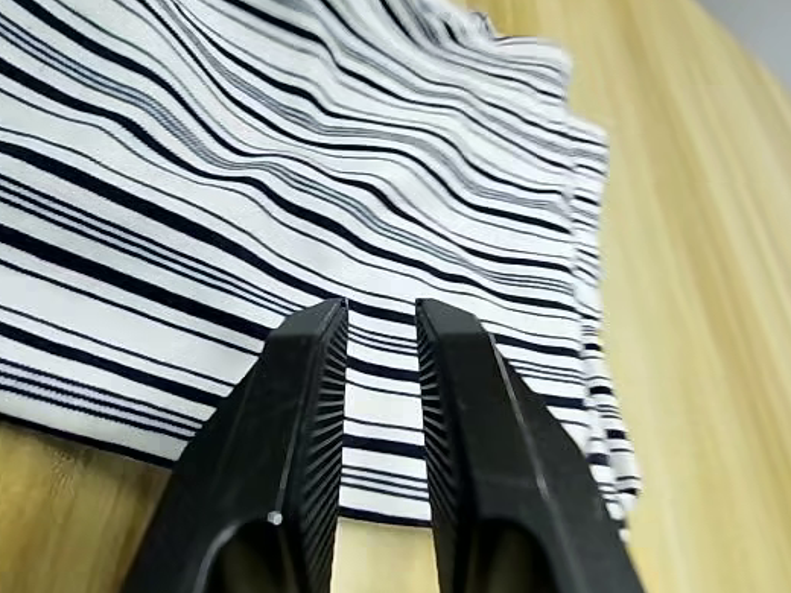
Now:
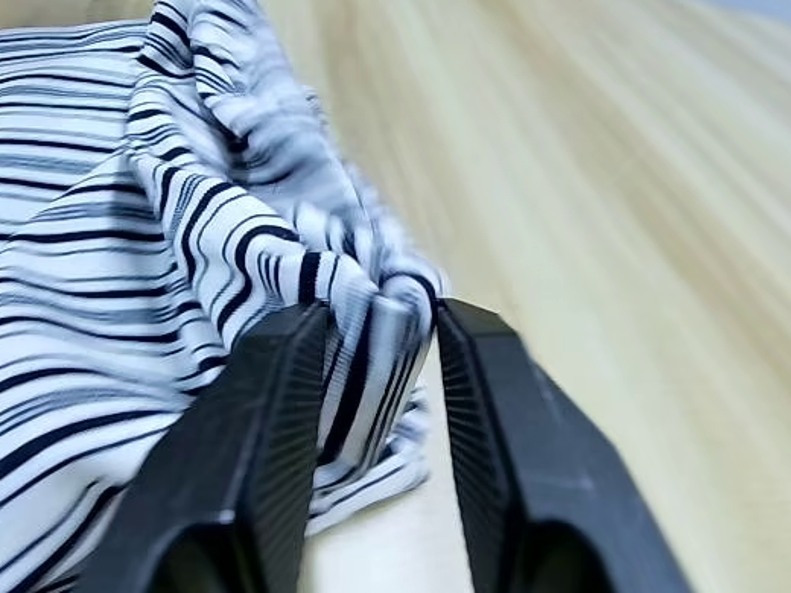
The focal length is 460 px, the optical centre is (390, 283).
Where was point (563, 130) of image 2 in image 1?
[649, 143]
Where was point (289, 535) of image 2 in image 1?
on the gripper
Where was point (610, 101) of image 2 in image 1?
[689, 133]
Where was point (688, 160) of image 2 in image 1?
[737, 217]
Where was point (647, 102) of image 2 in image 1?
[716, 148]
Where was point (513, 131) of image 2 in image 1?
[611, 125]
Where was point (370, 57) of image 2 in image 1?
out of view
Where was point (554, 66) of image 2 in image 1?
[652, 77]
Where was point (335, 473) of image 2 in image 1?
hidden
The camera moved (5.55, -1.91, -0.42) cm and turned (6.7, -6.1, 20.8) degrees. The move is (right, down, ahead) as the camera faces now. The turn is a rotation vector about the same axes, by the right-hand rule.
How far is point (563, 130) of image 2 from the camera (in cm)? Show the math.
Same point in image 1: (649, 143)
Lens distortion: small
Without the rotation = (649, 143) rotated by (-6.7, 6.1, -20.8) degrees = (644, 100)
Shift in x = 644 - 563 = 81 px
Pixels from centre = 644 - 390 = 254 px
Depth = (focal length * move right - pixels from centre * move ahead) / shift = (460 * 5.55 - 254 * (-0.42)) / 81 = (2553 - (-106.68)) / 81 = 2659.68 / 81 = 32.8 cm
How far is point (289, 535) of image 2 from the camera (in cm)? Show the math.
Same point in image 1: it moves with the camera, so can't triangulate
Depth by eye: about 6.8 cm
